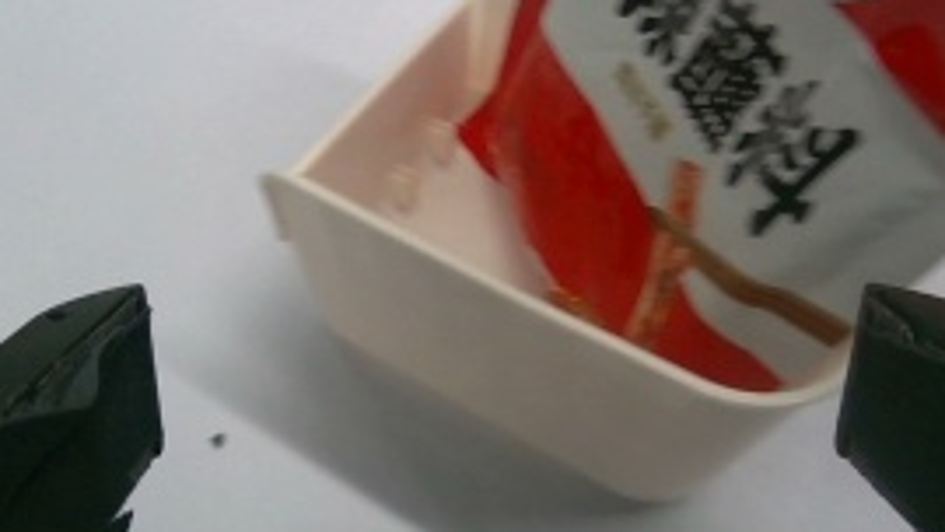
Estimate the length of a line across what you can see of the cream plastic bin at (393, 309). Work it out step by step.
True span ≈ 15.1 cm
Edge pixels: (392, 77), (696, 488)
Span in pixels = √((696 − 392)² + (488 − 77)²) = 511 px
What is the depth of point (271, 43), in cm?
32.9
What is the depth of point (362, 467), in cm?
22.3
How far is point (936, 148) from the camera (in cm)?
12.2
